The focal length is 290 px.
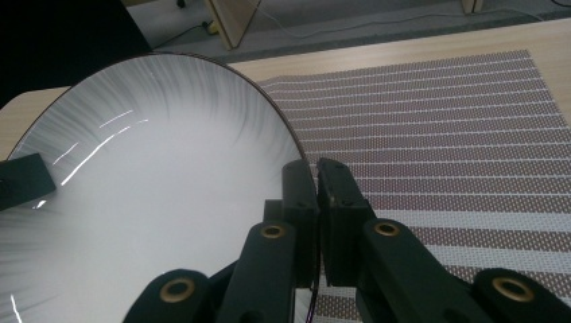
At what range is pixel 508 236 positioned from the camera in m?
0.17

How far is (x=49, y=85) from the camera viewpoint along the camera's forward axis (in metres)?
0.94

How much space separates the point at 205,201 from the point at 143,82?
7.7 centimetres

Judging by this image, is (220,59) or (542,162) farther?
(220,59)

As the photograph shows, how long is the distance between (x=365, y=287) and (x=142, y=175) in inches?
5.97

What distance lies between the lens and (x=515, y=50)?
25.1 centimetres

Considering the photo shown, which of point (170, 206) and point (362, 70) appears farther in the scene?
point (362, 70)

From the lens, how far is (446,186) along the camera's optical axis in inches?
7.70

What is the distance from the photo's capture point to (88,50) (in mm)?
1033

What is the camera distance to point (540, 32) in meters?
0.26

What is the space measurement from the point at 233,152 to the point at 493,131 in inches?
7.33

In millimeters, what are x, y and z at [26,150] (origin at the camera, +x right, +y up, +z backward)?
(-149, 6, -168)

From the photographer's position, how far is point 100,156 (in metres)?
0.18

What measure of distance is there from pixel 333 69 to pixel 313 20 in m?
1.41

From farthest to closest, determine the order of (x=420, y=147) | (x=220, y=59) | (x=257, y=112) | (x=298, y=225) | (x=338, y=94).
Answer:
(x=220, y=59)
(x=338, y=94)
(x=420, y=147)
(x=257, y=112)
(x=298, y=225)

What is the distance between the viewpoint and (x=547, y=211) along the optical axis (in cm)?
17.0

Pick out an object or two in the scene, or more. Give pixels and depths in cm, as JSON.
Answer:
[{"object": "plate", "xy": [148, 195], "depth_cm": 17.6}]

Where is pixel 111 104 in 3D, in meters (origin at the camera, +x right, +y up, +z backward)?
(-0.103, 0.034, -0.173)
